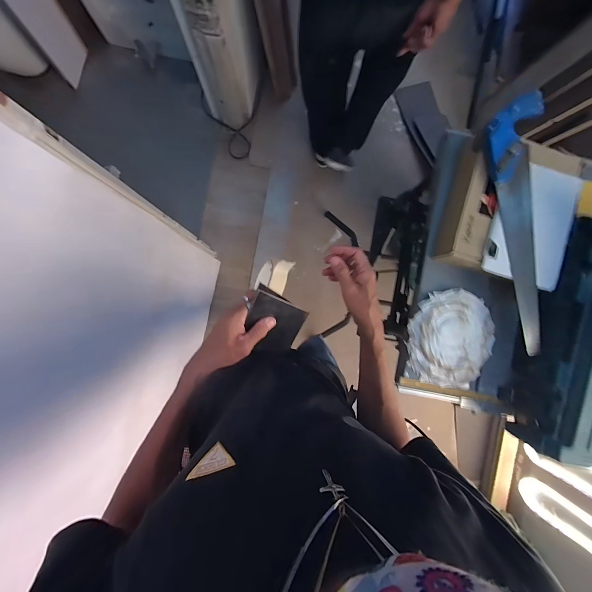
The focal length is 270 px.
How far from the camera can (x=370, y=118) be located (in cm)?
113.9

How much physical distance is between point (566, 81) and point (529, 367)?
46.15 inches

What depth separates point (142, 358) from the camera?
0.811m

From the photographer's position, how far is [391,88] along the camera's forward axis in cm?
103.2

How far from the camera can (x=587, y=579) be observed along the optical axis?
1.084 metres

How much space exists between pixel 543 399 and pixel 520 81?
137.4cm

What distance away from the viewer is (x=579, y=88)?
0.979 metres

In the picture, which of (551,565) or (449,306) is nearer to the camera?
(449,306)

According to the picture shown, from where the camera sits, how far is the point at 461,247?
0.539 m

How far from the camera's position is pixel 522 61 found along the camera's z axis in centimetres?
127.1

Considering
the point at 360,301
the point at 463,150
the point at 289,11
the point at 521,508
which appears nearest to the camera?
the point at 360,301

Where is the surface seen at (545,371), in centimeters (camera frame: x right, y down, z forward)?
(49.7, 15.0, 53.9)

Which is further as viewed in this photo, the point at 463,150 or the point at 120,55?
the point at 120,55

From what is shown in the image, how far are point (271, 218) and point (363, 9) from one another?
0.904 meters

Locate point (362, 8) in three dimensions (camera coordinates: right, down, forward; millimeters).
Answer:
(169, -730, 688)

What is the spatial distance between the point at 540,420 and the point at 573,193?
0.452 metres

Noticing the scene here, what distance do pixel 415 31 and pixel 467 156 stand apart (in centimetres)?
42.9

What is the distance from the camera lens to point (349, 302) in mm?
449

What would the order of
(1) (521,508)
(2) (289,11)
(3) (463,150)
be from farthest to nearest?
(1) (521,508) → (2) (289,11) → (3) (463,150)

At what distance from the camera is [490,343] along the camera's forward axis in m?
0.603

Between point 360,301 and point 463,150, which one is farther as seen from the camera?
point 463,150

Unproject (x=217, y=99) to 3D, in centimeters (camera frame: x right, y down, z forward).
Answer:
(-37.6, -94.5, 130.2)

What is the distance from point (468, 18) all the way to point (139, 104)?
174.0 centimetres
